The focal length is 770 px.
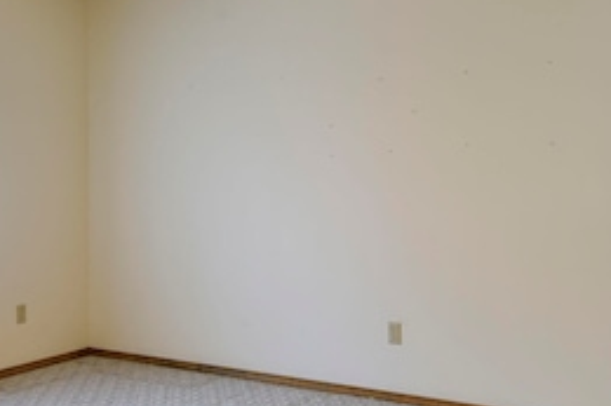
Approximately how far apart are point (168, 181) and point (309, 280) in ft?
3.77

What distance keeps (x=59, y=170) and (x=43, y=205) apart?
0.28 m

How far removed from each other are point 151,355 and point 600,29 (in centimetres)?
321

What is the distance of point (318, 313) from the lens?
14.4 ft

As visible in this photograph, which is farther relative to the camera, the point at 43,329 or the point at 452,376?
the point at 43,329

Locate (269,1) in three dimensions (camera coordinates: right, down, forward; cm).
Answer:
(-23, -118, 451)

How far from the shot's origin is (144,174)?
194 inches

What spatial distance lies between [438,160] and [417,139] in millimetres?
160

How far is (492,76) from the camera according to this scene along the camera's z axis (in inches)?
155

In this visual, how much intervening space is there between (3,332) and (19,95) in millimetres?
1461

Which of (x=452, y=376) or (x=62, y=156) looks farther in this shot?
(x=62, y=156)

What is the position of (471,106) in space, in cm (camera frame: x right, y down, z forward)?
(82, -49, 400)

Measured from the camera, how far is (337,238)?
434 cm

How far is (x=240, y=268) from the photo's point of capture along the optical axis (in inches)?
182

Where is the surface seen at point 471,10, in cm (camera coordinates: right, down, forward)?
(82, -97, 399)

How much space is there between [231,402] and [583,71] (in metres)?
2.40

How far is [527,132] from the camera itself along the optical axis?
3.87 meters

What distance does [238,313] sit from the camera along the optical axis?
183 inches

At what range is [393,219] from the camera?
4189mm

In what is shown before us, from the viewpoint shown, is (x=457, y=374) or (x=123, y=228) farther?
(x=123, y=228)

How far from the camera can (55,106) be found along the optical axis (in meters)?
4.86
